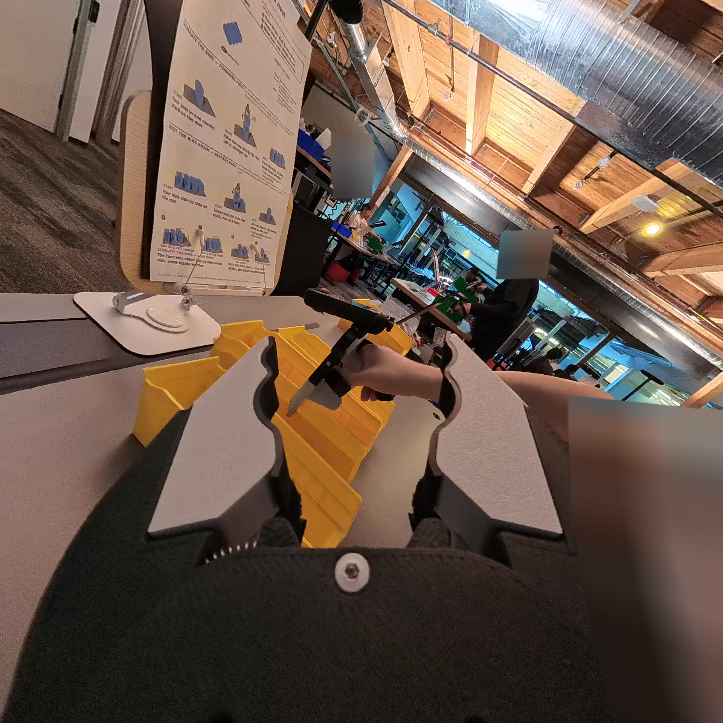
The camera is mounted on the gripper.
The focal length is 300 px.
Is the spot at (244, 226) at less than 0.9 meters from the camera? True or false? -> True.
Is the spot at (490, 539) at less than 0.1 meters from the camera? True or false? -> True.
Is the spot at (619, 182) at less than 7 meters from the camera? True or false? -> True.
